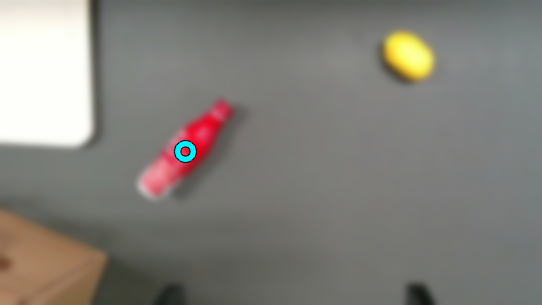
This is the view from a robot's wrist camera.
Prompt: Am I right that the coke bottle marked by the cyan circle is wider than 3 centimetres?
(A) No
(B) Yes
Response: (B) Yes

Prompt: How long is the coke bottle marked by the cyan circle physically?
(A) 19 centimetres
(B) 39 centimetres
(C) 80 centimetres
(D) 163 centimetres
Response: (A) 19 centimetres

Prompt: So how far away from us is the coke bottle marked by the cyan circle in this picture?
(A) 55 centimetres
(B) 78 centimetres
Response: (A) 55 centimetres

